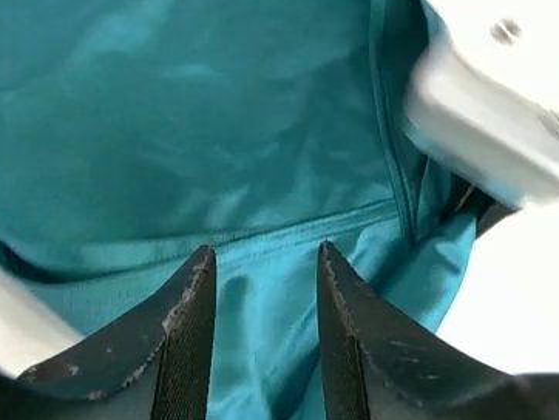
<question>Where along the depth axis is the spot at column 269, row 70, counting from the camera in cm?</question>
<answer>around 27.3 centimetres</answer>
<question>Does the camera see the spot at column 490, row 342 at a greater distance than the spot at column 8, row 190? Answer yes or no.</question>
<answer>yes</answer>
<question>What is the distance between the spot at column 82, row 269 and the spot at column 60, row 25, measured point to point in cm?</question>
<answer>around 9.7 centimetres</answer>
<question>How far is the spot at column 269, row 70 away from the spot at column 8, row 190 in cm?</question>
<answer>around 12.3 centimetres</answer>
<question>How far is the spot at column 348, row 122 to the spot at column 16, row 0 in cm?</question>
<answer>around 15.1 centimetres</answer>
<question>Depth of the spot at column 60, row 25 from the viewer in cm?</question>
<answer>around 23.5 centimetres</answer>
